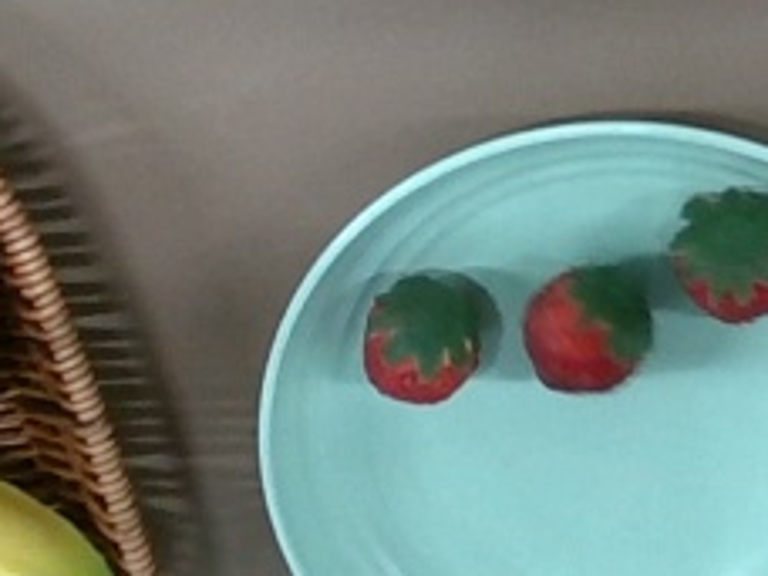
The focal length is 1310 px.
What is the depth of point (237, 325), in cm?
36.7
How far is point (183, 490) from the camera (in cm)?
38.8
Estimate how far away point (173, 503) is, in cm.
39.0
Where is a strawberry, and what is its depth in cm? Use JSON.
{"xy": [736, 247], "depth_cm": 31.0}
